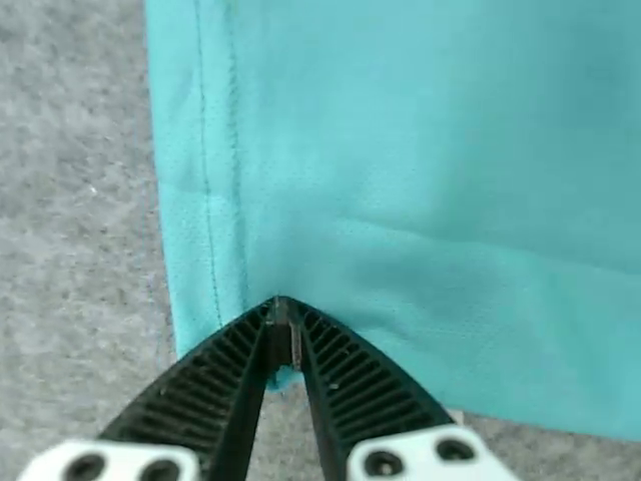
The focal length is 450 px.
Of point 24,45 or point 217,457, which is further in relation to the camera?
point 24,45

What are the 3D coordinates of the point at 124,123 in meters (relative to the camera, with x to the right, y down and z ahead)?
(-0.044, -0.027, 0.110)

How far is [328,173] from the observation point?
11.0 cm

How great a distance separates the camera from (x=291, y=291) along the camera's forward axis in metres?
0.120

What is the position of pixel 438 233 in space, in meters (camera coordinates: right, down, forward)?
(0.032, -0.001, 0.115)

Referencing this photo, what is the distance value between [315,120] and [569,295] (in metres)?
0.079

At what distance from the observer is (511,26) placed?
0.101 metres

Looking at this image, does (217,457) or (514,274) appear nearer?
(217,457)

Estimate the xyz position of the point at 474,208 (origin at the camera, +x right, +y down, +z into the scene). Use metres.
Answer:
(0.041, -0.007, 0.113)

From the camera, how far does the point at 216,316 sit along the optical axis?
12.1 centimetres

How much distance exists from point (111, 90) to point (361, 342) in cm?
8.2

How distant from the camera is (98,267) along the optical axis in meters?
0.121

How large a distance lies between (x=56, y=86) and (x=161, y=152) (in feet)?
0.093

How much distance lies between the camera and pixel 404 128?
0.109 meters

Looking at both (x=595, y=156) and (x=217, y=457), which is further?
(x=595, y=156)

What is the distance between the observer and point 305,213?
0.114 m

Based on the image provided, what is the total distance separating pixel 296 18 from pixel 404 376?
0.080 metres

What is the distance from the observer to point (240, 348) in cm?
10.5

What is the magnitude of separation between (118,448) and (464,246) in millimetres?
88

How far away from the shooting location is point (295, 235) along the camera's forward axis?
0.116m

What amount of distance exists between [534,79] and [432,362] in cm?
7.4
